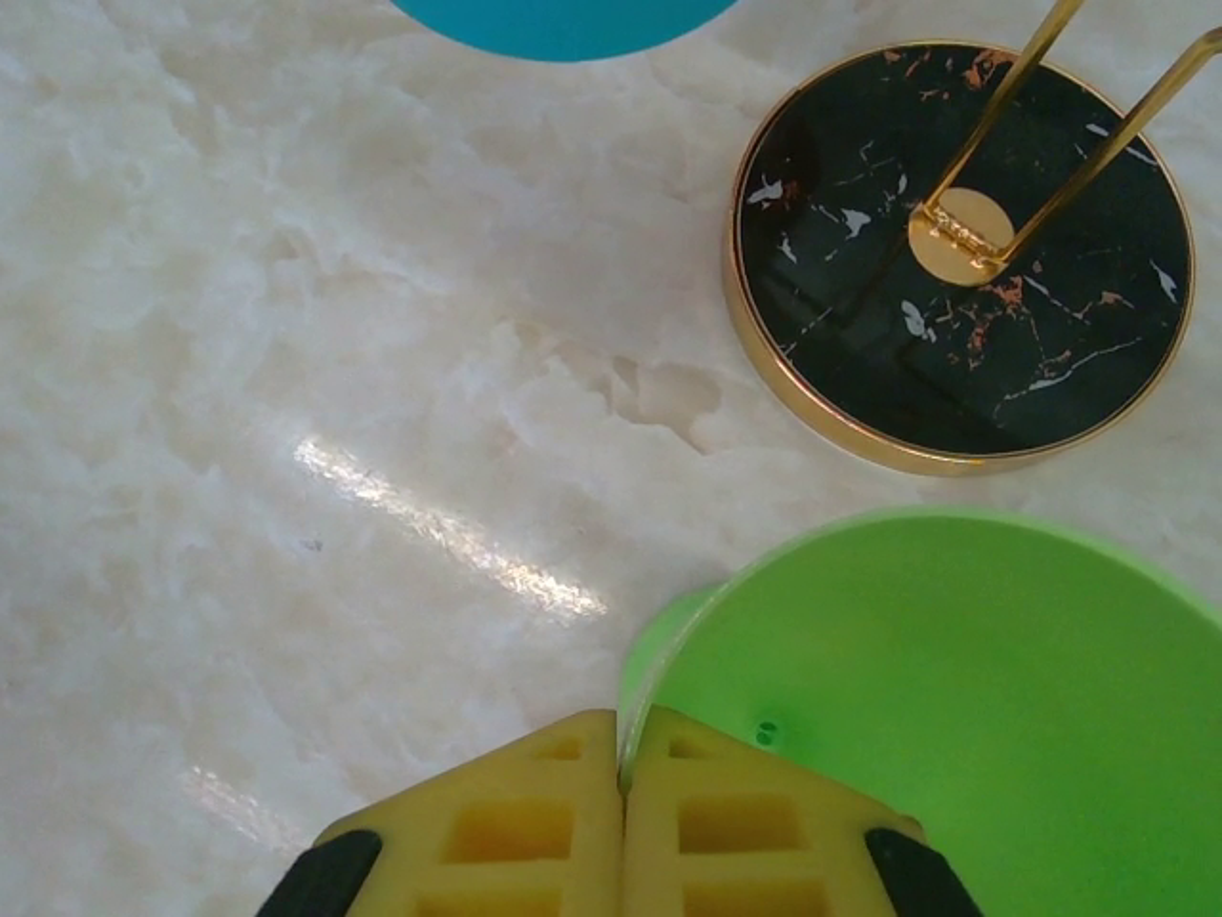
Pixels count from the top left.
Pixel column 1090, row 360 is 2 centimeters above the table.
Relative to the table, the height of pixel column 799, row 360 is 2 centimeters.
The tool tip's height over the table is 15 centimeters.
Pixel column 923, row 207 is 2 centimeters above the table.
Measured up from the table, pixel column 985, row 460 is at 2 centimeters.
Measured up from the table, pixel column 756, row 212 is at 2 centimeters.
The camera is 25 centimeters above the table.
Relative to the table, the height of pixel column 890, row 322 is 2 centimeters.
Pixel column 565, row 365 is 0 centimeters above the table.
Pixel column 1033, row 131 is 2 centimeters above the table.
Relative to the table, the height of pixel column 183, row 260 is 0 centimeters.
